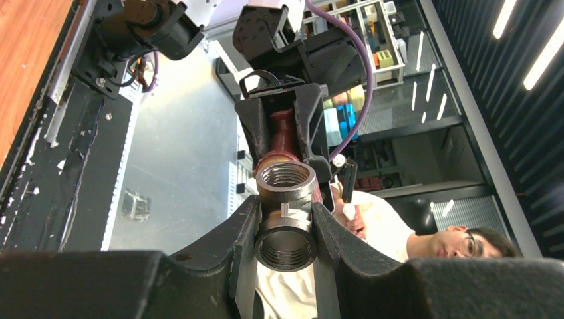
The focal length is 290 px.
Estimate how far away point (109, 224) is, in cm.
40.3
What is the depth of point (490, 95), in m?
3.570
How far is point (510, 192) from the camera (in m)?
3.369
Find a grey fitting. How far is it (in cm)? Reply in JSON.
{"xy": [284, 242], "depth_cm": 11.5}
